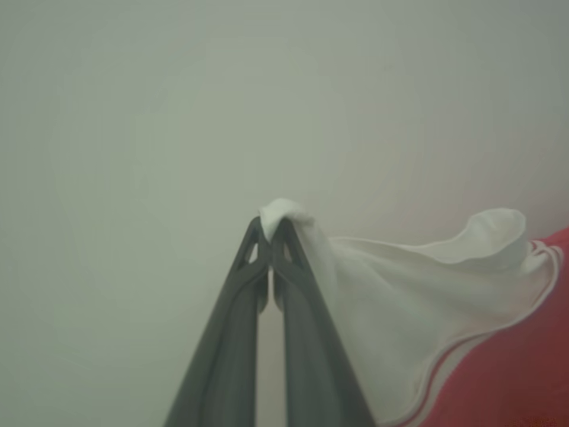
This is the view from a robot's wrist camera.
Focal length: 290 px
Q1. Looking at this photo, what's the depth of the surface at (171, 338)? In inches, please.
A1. About 9.8 inches.

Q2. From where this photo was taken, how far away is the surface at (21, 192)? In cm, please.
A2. About 22.6 centimeters.

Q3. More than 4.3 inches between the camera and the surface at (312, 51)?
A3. Yep.

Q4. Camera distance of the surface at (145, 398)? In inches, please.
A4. About 9.8 inches.

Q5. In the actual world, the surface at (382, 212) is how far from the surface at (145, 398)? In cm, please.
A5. About 26.4 centimeters.

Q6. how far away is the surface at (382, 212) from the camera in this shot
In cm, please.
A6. About 26.1 centimeters.

